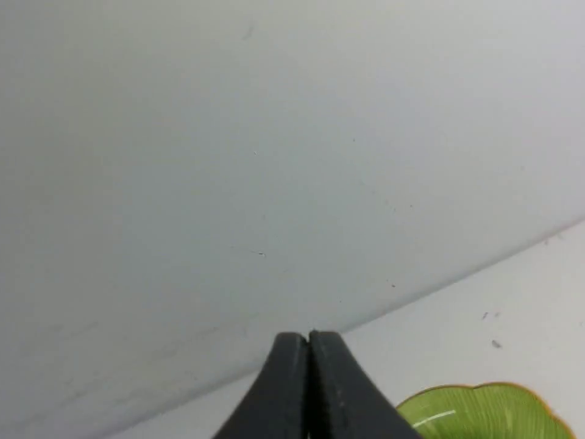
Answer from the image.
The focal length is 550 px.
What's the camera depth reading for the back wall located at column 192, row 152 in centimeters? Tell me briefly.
It's 60.6 cm away.
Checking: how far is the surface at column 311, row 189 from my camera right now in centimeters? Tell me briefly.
Depth: 65.7 cm.
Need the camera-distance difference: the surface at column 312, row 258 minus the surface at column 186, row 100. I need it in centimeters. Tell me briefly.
The surface at column 312, row 258 sits 11.1 cm further back.
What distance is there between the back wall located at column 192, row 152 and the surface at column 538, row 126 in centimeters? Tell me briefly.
Around 42.3 cm.
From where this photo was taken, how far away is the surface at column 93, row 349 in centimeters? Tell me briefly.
Roughly 67.1 cm from the viewpoint.
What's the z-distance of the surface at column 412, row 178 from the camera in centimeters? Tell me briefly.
Around 67.9 cm.
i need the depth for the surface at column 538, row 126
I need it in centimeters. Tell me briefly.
69.0 cm from the camera.
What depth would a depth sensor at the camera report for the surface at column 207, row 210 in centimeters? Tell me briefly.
About 63.6 cm.
